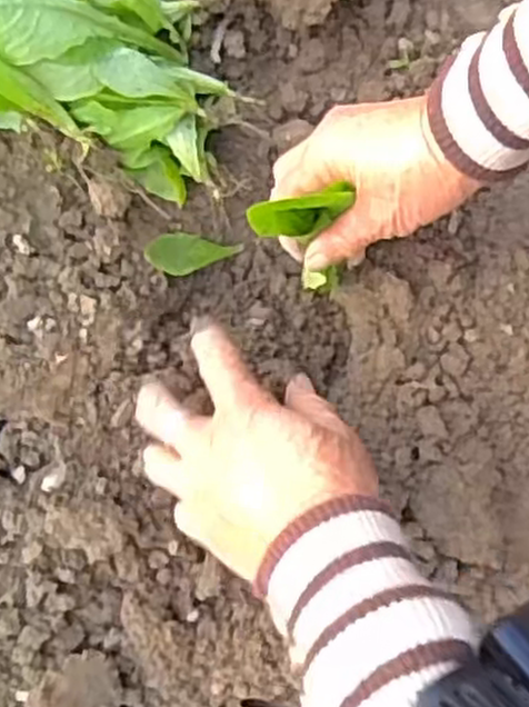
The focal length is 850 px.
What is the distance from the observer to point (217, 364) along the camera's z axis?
0.378 m

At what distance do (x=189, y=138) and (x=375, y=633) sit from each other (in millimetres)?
255

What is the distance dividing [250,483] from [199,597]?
0.123 m

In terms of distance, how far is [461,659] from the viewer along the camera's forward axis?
0.276 metres

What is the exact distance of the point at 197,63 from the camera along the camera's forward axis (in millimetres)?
459

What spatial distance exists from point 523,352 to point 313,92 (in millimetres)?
183

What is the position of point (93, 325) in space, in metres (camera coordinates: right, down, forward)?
(-0.088, -0.016, 0.440)

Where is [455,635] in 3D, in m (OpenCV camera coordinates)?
(0.060, 0.088, 0.282)

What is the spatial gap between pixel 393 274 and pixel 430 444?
0.301 ft

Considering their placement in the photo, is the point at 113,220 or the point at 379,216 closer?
the point at 379,216

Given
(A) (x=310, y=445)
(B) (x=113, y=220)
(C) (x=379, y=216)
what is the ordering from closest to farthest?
(A) (x=310, y=445), (C) (x=379, y=216), (B) (x=113, y=220)

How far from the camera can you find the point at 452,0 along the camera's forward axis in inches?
18.28

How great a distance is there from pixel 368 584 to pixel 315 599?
0.76 inches

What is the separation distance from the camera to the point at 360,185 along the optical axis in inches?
14.74

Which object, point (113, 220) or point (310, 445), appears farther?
point (113, 220)

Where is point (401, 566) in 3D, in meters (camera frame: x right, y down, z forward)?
(0.047, 0.071, 0.300)

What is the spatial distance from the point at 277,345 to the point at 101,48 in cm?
18.0

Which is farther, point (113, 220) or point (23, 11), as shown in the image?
point (113, 220)

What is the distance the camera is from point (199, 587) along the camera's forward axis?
443 mm

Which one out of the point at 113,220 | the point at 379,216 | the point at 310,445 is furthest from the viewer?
the point at 113,220

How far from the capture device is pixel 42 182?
0.430m

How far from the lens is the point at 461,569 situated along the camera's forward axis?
0.428 meters

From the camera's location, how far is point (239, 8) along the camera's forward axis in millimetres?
458
